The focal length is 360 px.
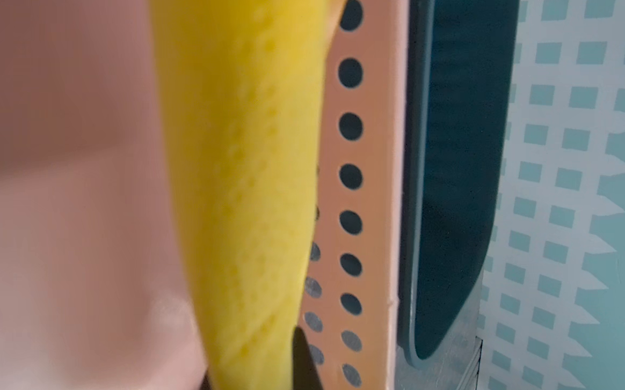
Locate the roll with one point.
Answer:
[241,114]

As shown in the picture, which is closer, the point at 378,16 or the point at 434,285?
the point at 378,16

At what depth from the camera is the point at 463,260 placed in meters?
0.33

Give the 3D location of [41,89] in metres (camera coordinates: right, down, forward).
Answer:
(-0.079, -0.028, 0.091)

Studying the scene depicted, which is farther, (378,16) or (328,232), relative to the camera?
(328,232)

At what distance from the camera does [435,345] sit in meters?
0.26

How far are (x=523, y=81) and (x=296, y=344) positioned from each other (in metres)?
0.67

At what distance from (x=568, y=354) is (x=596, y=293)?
123mm

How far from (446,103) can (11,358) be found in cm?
31.1

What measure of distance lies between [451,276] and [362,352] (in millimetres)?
197

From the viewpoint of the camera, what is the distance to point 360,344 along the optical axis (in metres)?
0.14

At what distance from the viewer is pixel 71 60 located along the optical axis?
0.10m

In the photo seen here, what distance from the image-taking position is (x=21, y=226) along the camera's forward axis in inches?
3.83

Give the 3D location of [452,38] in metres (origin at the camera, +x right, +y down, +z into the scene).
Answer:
(0.107, -0.116, 0.288)

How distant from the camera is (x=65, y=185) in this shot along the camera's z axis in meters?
0.10

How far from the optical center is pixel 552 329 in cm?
72.5

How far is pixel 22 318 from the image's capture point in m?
0.10

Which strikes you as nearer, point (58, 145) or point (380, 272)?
point (58, 145)
